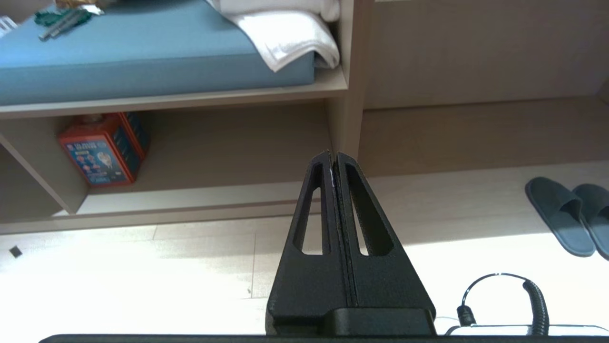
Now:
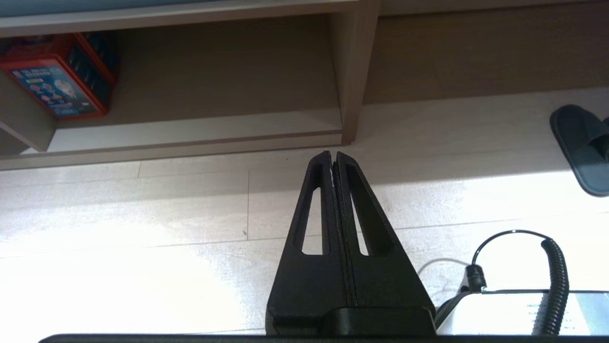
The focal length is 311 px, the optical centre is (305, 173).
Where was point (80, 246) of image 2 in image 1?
[89, 302]
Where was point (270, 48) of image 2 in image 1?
[278, 132]
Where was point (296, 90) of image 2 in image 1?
[299, 165]
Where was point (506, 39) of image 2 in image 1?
[478, 126]
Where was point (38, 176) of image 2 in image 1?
[61, 238]
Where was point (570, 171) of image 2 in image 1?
[550, 234]
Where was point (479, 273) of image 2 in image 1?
[468, 313]
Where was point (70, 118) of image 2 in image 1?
[101, 186]
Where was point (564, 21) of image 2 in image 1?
[523, 113]
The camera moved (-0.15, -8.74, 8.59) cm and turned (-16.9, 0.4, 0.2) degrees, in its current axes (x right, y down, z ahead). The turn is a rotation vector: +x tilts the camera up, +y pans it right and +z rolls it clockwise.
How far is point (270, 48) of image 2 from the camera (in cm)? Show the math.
Match in image 1: (278, 132)
Lens distortion: small
Without the rotation = (278, 132) rotated by (16.9, -0.4, -0.2) degrees = (273, 32)
Shift in y = 32 - 48 = -16 px
Pixels from centre = 32 - 173 = -141 px
Depth = (focal length * move down - pixels from centre * move ahead) / shift = (311 * (-8.74) - (-141) * 8.59) / (-16) = (-2718.14 - (-1211.19)) / (-16) = -1506.95 / (-16) = 94.2 cm
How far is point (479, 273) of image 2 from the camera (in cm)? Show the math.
Match in image 1: (468, 313)
Lens distortion: small
Without the rotation = (468, 313) rotated by (16.9, -0.4, -0.2) degrees = (453, 212)
Shift in y = 212 - 273 = -61 px
Pixels from centre = 212 - 173 = 39 px
Depth = (focal length * move down - pixels from centre * move ahead) / shift = (311 * (-8.74) - 39 * 8.59) / (-61) = (-2718.14 - 335.01) / (-61) = -3053.15 / (-61) = 50.1 cm
